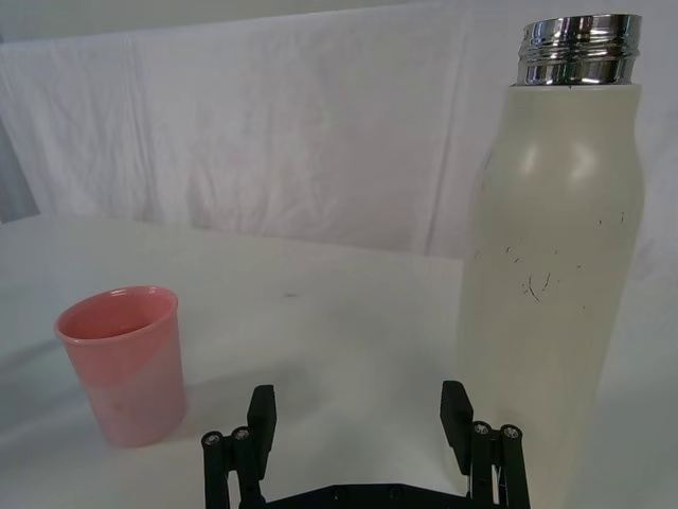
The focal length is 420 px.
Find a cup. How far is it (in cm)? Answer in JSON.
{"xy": [107, 347], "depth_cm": 22.4}
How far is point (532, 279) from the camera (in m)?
0.165
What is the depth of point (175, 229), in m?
0.688
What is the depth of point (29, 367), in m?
0.342
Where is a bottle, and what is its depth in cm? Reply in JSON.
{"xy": [556, 211], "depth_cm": 15.3}
